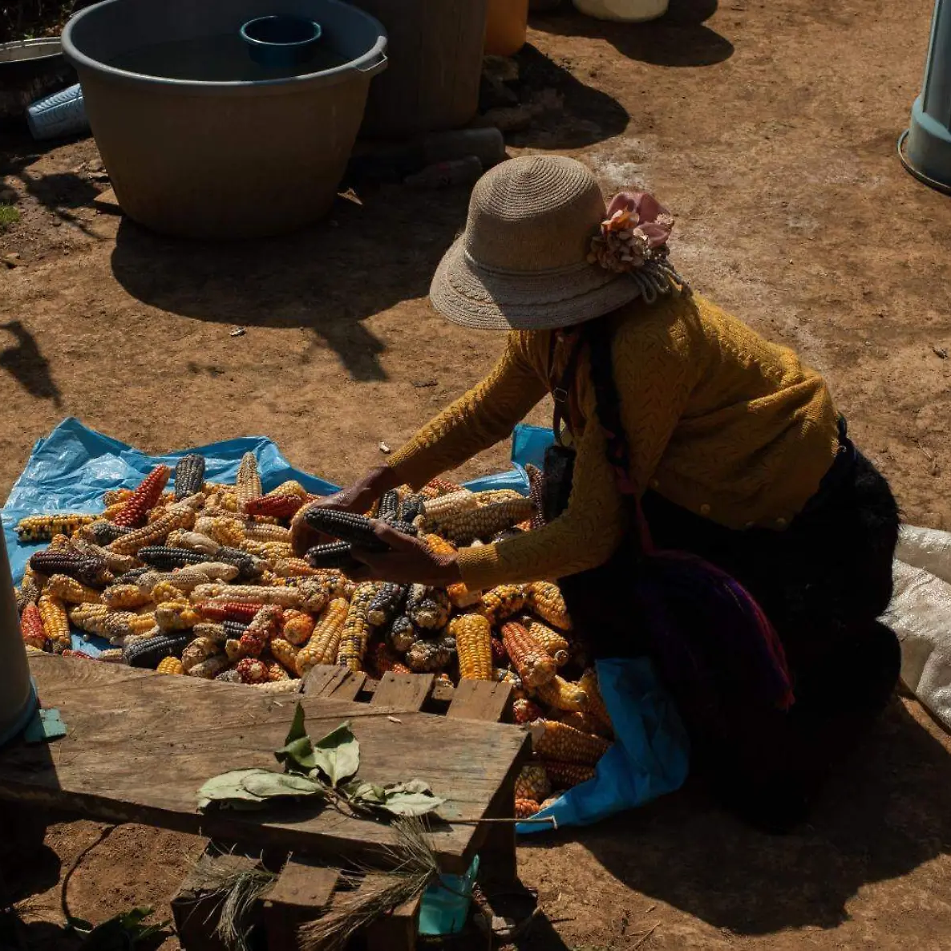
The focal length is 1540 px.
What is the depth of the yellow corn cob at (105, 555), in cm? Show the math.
Edges: (70, 542), (142, 566)
Real size ≈ 26.0 cm
Size in pixels = √((142 - 70)² + (566 - 542)²) = 76 px
Depth = focal length × real size / size in pixels = 1540 × 26.0 / 76 = 526.8 cm
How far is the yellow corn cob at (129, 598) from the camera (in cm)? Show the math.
Edges: (101, 597), (149, 596)
Real size ≈ 15.6 cm
Size in pixels = √((149 - 101)² + (597 - 596)²) = 48 px
Depth = focal length × real size / size in pixels = 1540 × 15.6 / 48 = 500.5 cm
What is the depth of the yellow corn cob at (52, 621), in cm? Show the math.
Edges: (49, 594), (61, 647)
Real size ≈ 17.9 cm
Size in pixels = √((61 - 49)² + (647 - 594)²) = 54 px
Depth = focal length × real size / size in pixels = 1540 × 17.9 / 54 = 510.5 cm
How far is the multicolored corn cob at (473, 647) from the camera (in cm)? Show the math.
Edges: (468, 613), (473, 679)
Real size ≈ 20.1 cm
Size in pixels = √((473 - 468)² + (679 - 613)²) = 66 px
Depth = focal length × real size / size in pixels = 1540 × 20.1 / 66 = 469.0 cm
